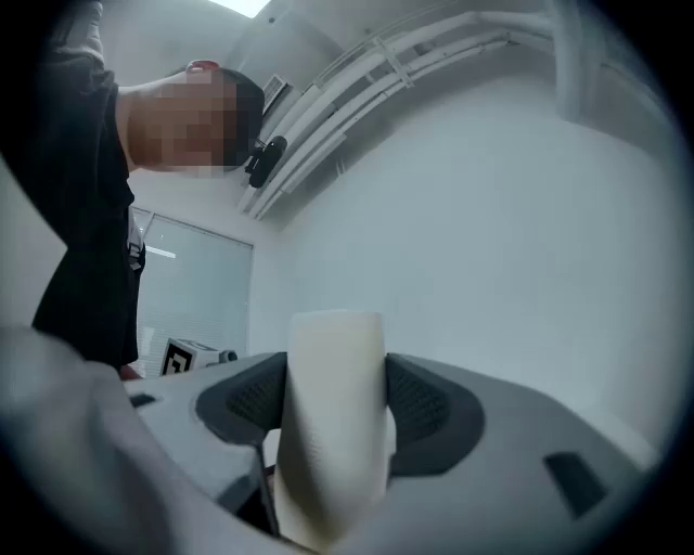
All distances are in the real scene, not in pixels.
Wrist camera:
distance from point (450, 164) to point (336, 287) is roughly 970 millimetres
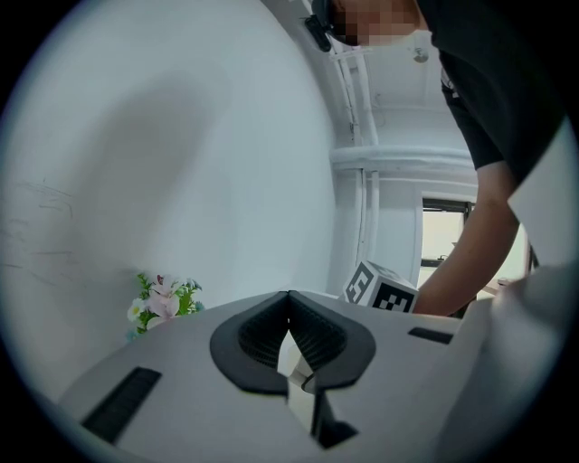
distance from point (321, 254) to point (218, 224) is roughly 1064 millimetres
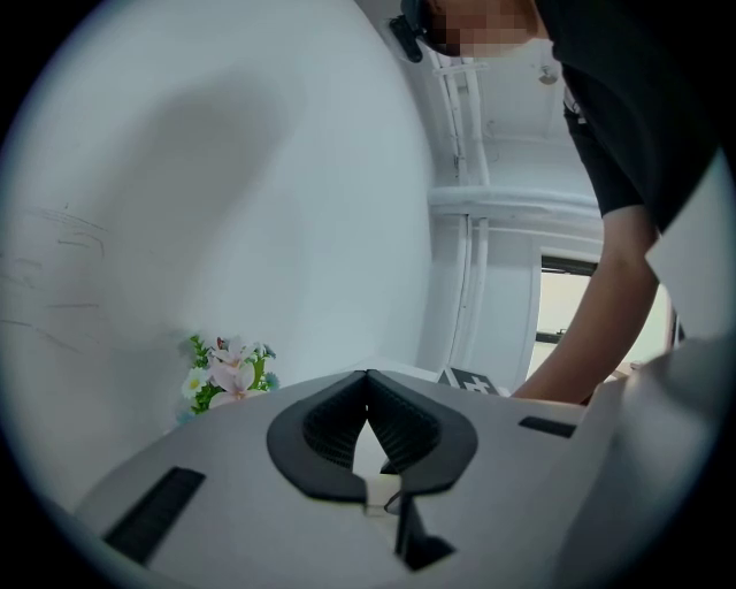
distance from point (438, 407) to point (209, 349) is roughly 322 millimetres
